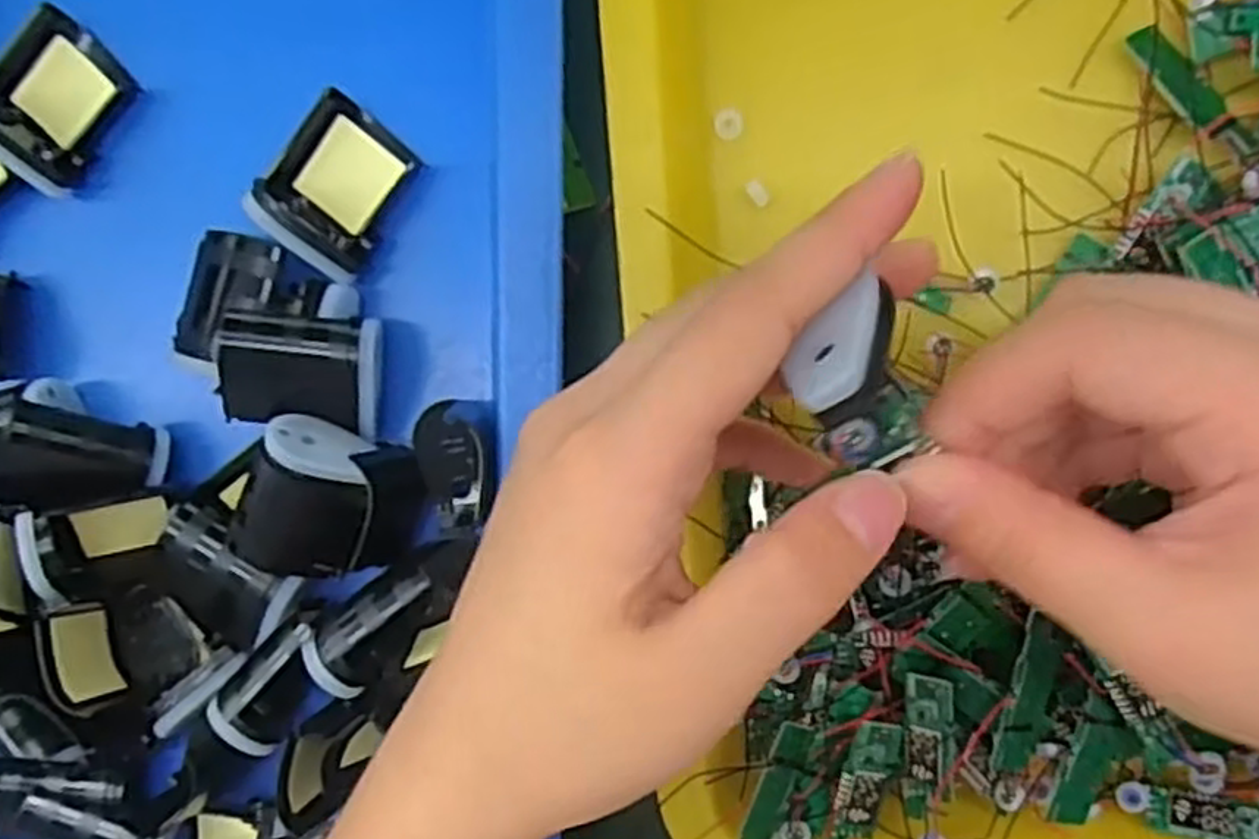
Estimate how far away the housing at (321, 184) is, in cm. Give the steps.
Edge pixels: (384, 128), (288, 252)
Actual size ≈ 4.4 cm
Apparent size = √((384 − 288)² + (252 − 128)²) = 157 px
Focal length ≈ 970 px
Depth = focal length × actual size ÷ apparent size = 970 × 4.4 ÷ 157 = 27.2 cm
